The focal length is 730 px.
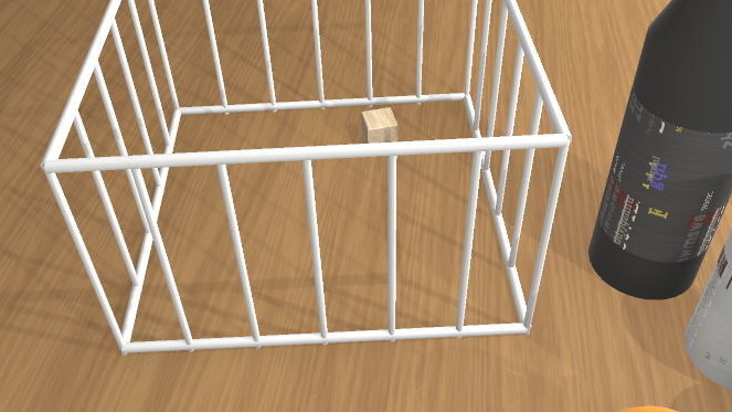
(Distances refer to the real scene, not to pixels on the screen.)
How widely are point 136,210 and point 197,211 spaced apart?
0.168ft

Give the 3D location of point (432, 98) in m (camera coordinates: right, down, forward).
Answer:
(0.063, -0.101, 0.694)

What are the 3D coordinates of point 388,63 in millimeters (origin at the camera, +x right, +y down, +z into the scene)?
(23, -146, 750)

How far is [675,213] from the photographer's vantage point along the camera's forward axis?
0.467 meters

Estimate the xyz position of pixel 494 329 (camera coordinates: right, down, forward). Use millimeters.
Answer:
(86, 83, 501)

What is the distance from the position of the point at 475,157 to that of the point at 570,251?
20.2 centimetres

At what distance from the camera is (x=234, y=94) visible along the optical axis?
71.8 cm

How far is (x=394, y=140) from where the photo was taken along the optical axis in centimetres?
64.5

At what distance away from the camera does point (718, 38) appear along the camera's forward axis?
0.391 meters

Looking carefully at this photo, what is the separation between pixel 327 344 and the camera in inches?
19.85

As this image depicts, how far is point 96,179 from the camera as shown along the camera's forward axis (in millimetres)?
460

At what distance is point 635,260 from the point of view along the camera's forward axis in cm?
50.6

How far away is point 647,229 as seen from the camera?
0.484m

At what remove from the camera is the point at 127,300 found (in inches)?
21.04
